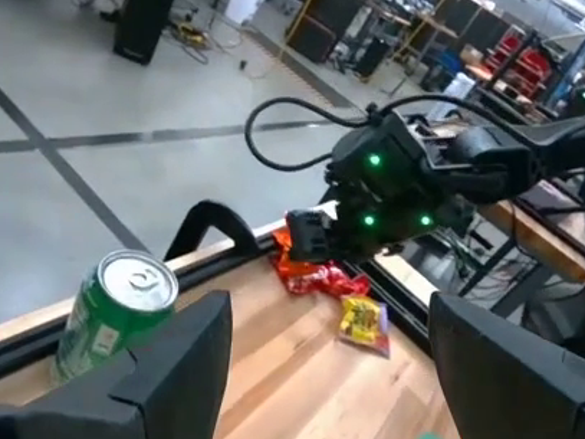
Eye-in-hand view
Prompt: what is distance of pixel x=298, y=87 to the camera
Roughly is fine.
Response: Depth: 186 in.

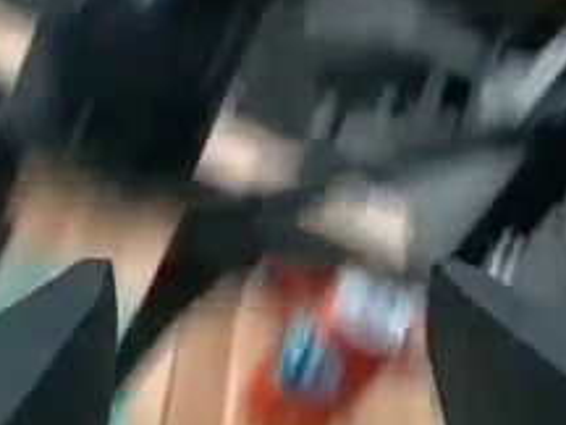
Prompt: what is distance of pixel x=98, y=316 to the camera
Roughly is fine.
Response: Depth: 3 in.

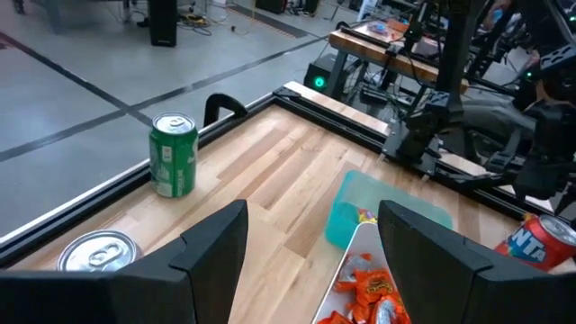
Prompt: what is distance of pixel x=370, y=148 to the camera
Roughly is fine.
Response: Depth: 28 in.

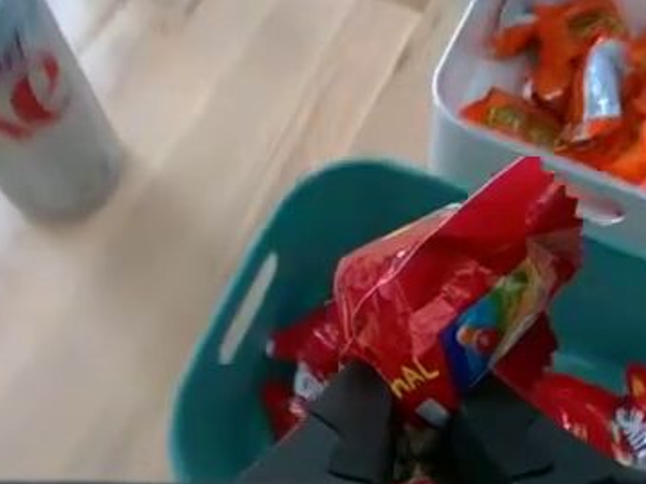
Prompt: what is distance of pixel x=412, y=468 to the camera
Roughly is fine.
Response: Depth: 3 in.

